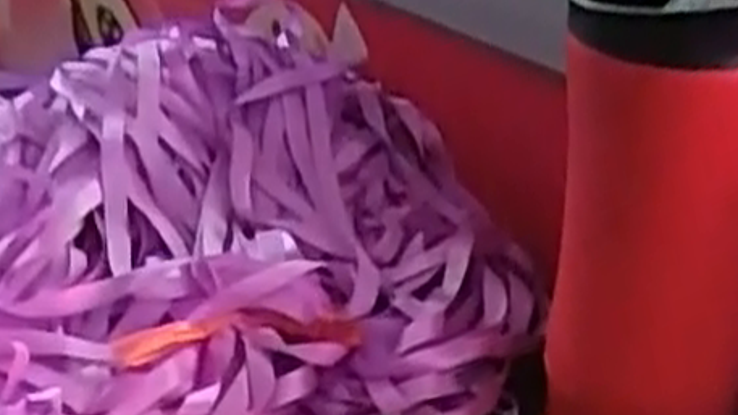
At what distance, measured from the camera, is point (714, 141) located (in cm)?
38.6

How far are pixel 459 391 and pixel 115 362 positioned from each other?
130 millimetres

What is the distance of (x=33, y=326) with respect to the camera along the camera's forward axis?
48.7 cm

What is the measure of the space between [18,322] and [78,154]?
0.11m

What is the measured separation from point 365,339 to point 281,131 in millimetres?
153

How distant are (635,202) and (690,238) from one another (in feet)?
0.08

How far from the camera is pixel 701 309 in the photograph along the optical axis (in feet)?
1.36

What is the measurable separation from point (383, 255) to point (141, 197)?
0.364ft

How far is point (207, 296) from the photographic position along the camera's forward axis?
0.50 metres

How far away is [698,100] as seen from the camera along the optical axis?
37.8 cm

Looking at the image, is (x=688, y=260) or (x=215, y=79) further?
(x=215, y=79)

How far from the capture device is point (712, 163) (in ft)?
1.28

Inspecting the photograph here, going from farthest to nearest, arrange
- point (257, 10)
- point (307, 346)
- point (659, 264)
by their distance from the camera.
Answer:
point (257, 10) → point (307, 346) → point (659, 264)

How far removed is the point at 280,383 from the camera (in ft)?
1.56

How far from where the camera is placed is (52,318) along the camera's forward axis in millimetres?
491

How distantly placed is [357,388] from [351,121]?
0.19 m

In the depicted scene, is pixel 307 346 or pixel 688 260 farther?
pixel 307 346

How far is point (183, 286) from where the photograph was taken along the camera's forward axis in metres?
0.52

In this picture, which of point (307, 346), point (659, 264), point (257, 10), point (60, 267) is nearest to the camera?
point (659, 264)

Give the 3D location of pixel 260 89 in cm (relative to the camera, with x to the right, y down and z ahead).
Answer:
(-5.3, -5.8, 62.5)

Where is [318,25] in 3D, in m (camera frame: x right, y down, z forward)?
(-0.030, -0.110, 0.762)

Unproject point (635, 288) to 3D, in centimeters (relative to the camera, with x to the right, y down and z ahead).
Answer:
(8.7, 2.6, 40.4)

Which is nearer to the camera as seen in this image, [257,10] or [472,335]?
[472,335]
